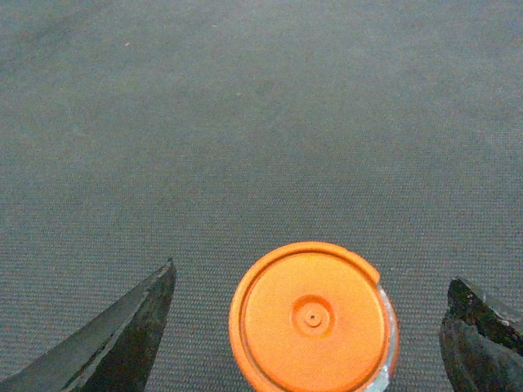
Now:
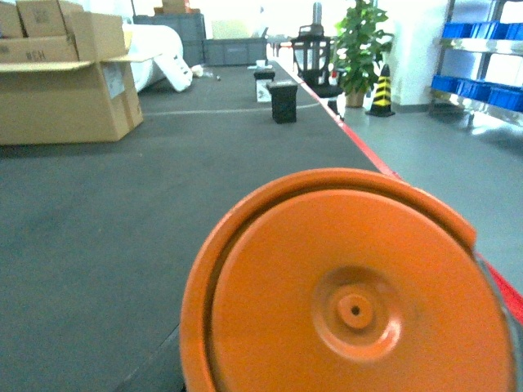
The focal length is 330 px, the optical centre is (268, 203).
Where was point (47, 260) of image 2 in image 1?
[66, 83]
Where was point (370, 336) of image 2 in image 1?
moved
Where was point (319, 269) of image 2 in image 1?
moved
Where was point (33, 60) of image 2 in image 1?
out of view
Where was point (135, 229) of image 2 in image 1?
[195, 41]
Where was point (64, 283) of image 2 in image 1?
[90, 118]
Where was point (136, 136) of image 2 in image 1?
out of view
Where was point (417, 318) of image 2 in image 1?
moved
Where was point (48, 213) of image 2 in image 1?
[69, 22]
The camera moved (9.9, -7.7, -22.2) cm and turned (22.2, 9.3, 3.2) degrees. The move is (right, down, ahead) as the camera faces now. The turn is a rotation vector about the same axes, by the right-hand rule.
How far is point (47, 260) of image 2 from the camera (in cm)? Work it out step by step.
In image 1: (66, 83)
Lens distortion: small
Corrected for the turn = (66, 83) rotated by (-22.2, -9.3, -3.2) degrees = (-5, 223)
Shift in x = -5 - 47 = -52 px
Pixels from centre = -5 - 268 = -273 px
Depth = (focal length * move right - pixels from centre * move ahead) / shift = (330 * 9.9 - (-273) * (-22.2)) / (-52) = (3267 - 6060.6) / (-52) = -2793.6 / (-52) = 53.7 cm
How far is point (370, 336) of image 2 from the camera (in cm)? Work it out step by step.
In image 1: it moved, so can't triangulate
Depth by eye ~ 6.8 cm
